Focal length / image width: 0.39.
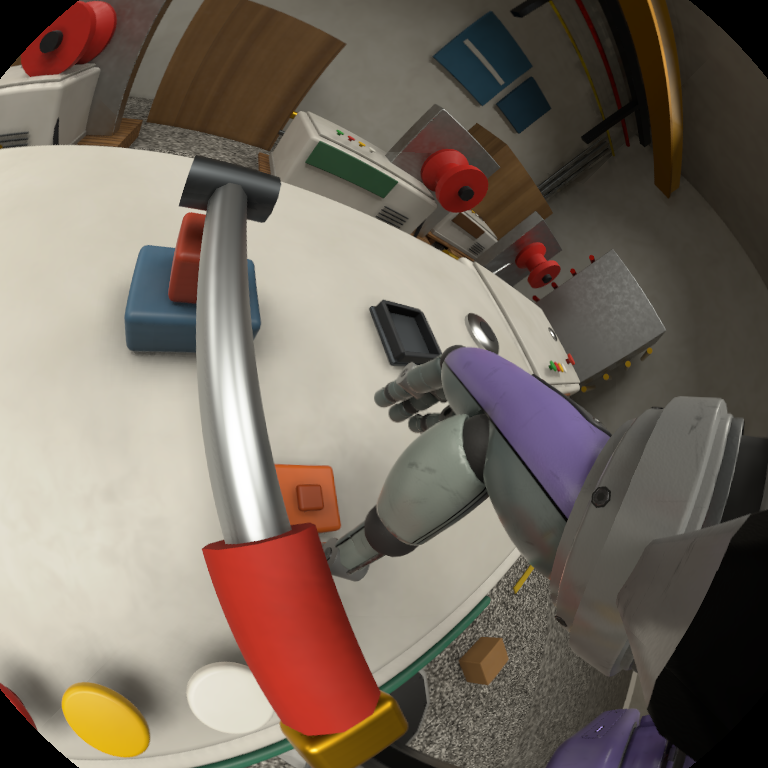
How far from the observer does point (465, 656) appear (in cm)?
98.0

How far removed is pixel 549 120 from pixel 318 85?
12.160 ft

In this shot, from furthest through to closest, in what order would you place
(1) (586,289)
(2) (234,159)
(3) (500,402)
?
(1) (586,289) → (2) (234,159) → (3) (500,402)

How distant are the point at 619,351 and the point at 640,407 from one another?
1986 mm

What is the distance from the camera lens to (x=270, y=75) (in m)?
1.36

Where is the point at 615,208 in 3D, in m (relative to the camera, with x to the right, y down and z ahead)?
(4.535, -3.438, 3.797)

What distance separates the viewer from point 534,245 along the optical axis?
2.81 m

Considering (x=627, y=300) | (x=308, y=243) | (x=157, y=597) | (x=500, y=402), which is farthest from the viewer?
(x=627, y=300)

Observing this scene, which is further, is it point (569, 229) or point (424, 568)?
point (569, 229)

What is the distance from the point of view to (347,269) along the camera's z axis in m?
0.44

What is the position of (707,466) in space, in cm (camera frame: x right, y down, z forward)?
(5.0, 1.3, 2.4)

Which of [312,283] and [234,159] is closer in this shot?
[312,283]

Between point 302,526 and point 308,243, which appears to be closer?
point 302,526

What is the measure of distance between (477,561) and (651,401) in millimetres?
5670

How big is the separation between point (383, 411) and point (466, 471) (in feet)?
0.90

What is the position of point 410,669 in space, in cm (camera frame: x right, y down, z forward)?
(3.1, 33.3, 22.9)

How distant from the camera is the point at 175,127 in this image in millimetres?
1404

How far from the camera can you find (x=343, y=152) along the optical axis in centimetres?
139.9

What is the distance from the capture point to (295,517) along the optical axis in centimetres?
21.0

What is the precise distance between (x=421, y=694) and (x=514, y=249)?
366.7 centimetres

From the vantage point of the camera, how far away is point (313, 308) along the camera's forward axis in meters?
0.35

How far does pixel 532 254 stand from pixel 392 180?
2.03m

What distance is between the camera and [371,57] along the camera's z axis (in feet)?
6.11
